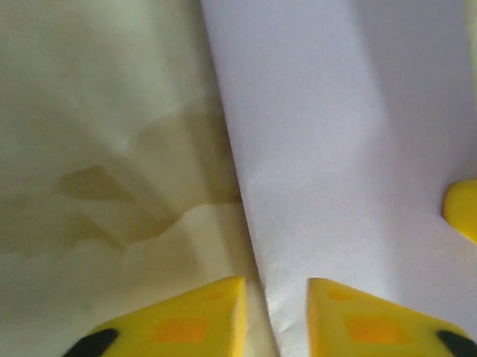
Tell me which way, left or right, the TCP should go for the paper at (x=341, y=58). Right for the paper at (x=341, y=58).
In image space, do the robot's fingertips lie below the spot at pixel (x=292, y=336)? No.
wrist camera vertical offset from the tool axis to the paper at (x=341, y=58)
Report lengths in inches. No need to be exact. Looks like 2 in up.
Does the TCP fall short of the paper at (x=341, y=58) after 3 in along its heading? no
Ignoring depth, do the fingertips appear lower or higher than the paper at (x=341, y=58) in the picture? The fingertips are lower in the picture.
